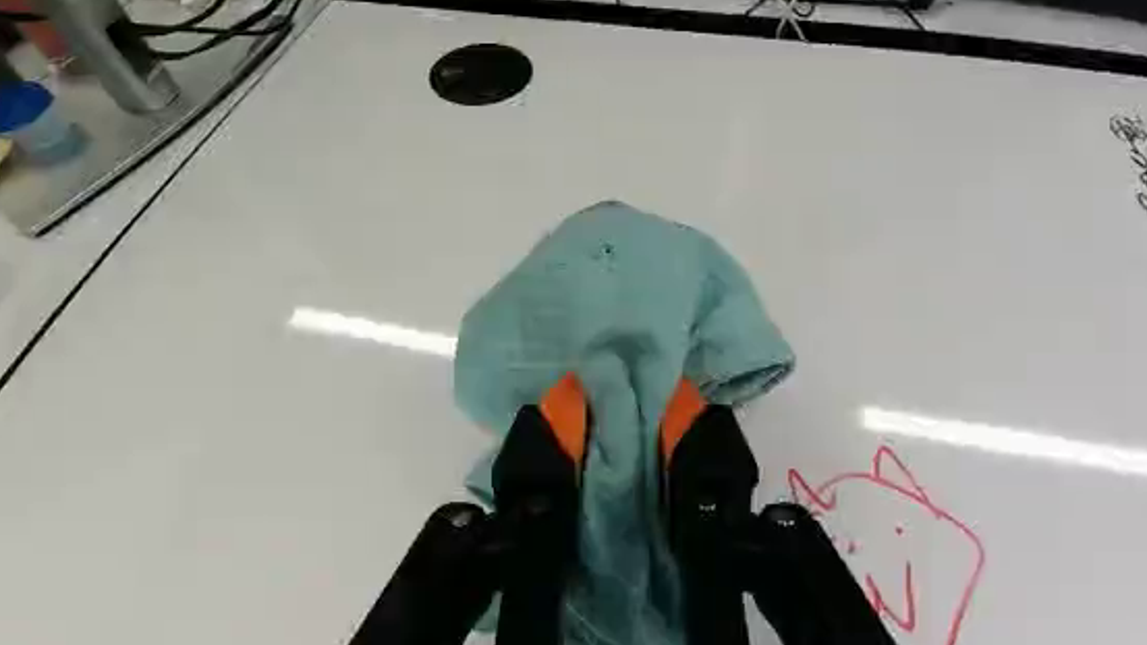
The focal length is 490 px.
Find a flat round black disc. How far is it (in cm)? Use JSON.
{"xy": [484, 73], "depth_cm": 42.6}
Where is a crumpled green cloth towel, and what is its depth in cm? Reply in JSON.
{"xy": [612, 278], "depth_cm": 15.1}
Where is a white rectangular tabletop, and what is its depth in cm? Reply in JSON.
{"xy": [249, 475], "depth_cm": 24.7}
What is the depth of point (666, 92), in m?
0.41
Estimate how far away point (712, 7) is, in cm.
47.7
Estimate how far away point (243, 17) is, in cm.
52.7
